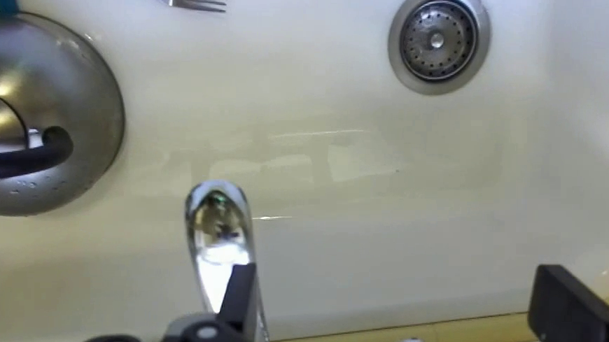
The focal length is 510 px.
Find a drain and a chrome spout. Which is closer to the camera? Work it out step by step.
Drain: pixel (439, 36), depth ≈ 54.8 cm
Chrome spout: pixel (218, 215), depth ≈ 21.2 cm
Comparison: 21.2 < 54.8
Answer: chrome spout
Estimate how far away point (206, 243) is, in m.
0.21
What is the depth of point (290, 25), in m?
0.53
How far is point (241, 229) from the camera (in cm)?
21.3
